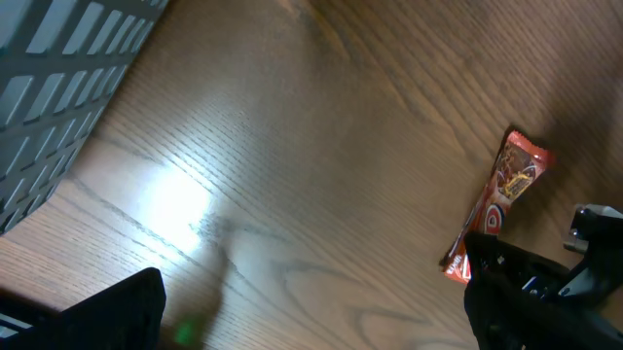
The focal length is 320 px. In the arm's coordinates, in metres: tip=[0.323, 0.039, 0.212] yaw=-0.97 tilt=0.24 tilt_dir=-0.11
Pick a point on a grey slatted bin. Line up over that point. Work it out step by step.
Grey slatted bin: at (72, 40)
Spot straight below the gripper: (276, 147)
Error right in the picture ≈ -0.103 m
Error up in the picture ≈ 0.078 m
Picture right, in the arm's axes = (cos(yaw), sin(yaw)) = (cos(-0.97), sin(-0.97)) = (0.565, -0.825)
Picture up, in the arm's axes = (-sin(yaw), cos(yaw)) = (0.825, 0.565)
Move = error right * picture right + error up * picture up = -0.103 * (0.565, -0.825) + 0.078 * (0.825, 0.565) = (0.006, 0.129) m
Target = tip + move = (0.323, 0.039) + (0.006, 0.129) = (0.329, 0.168) m
Length of the move = sqrt(0.006^2 + 0.129^2) = 0.129 m
Lined up before moving (within 0.02 m)? 0.129 >= 0.02, so no
